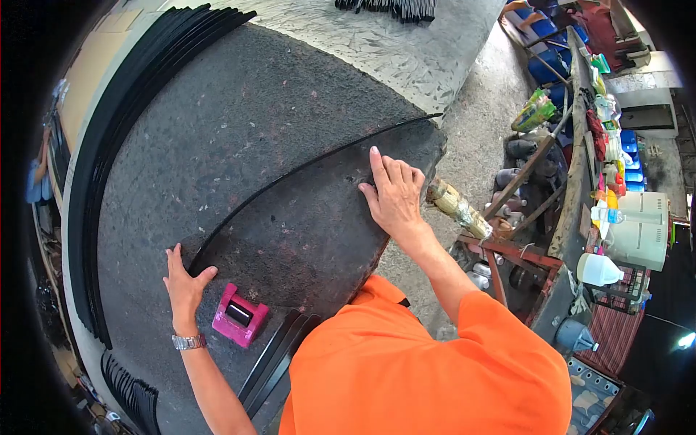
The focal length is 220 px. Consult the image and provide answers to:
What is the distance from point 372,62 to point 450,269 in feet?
1.668

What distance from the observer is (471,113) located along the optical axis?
133.3cm

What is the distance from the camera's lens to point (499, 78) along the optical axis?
4.410 ft

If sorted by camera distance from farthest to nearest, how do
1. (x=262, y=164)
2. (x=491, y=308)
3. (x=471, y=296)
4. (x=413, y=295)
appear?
(x=413, y=295), (x=262, y=164), (x=471, y=296), (x=491, y=308)

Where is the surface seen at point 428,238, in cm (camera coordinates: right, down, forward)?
(10.3, 2.5, 37.7)

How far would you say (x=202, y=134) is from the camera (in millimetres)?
331

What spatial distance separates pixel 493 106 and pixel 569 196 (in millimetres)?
1025

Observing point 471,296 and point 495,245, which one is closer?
point 471,296

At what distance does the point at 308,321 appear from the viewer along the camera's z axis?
16.34 inches

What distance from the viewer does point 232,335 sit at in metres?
0.352

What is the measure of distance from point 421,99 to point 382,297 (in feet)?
1.564

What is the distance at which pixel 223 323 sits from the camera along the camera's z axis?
345 millimetres

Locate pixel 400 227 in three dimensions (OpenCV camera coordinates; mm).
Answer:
(54, 5, 375)

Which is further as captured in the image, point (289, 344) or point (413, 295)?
point (413, 295)

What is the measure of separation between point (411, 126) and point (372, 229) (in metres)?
0.222

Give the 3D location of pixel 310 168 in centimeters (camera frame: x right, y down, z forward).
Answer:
(-10.6, -10.1, 38.9)

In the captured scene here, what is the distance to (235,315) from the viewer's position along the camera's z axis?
1.153 ft

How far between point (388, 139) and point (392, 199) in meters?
0.128

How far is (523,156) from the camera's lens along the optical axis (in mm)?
1303

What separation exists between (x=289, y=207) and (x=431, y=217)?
109.5 centimetres

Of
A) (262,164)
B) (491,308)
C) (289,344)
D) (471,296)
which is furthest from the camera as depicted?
(289,344)

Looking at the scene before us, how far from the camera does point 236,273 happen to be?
376 millimetres
